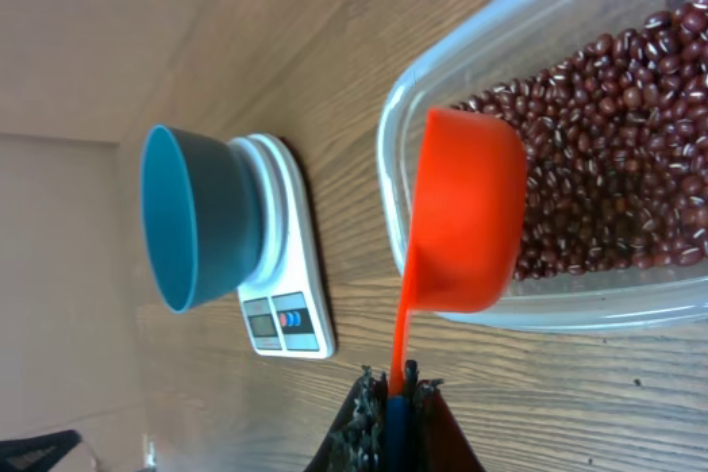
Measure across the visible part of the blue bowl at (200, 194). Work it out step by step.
Physical span ≈ 14.0 cm
Edges: (201, 135), (201, 303)
Span in pixels = 303 - 135 = 168 px
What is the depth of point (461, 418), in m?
0.29
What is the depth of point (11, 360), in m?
0.89
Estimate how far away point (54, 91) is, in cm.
73.6
